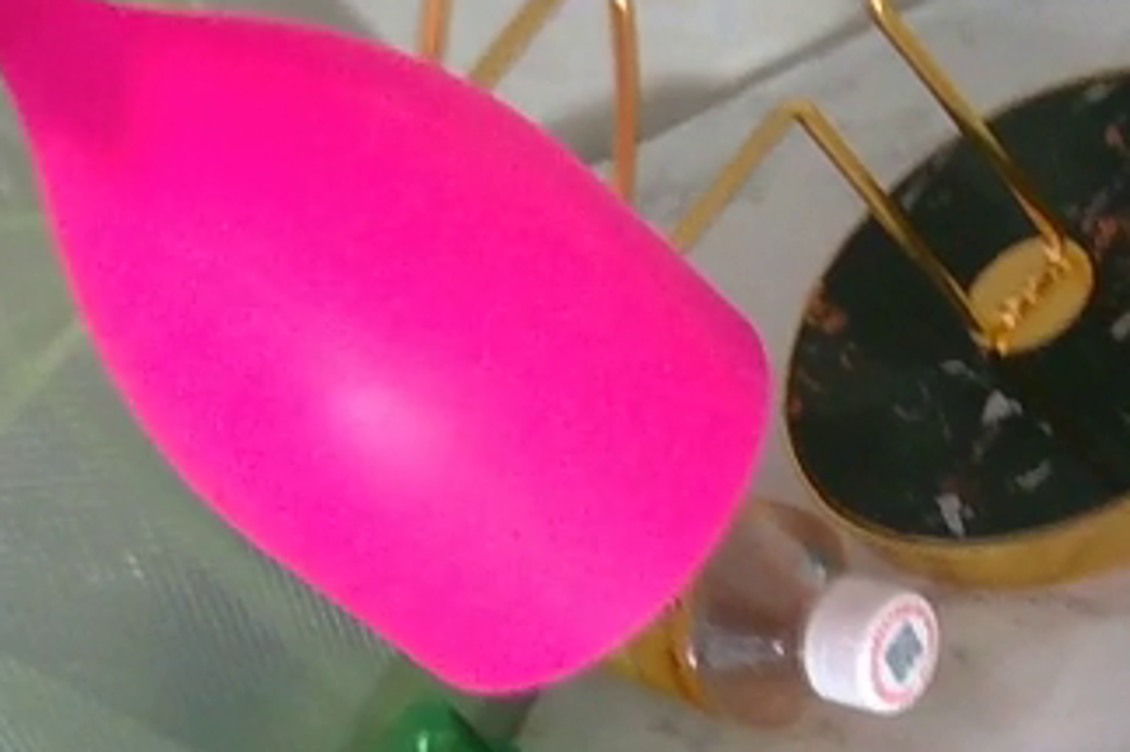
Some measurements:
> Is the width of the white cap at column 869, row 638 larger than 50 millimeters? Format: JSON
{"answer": false}
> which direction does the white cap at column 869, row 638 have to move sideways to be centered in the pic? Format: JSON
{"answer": "left"}
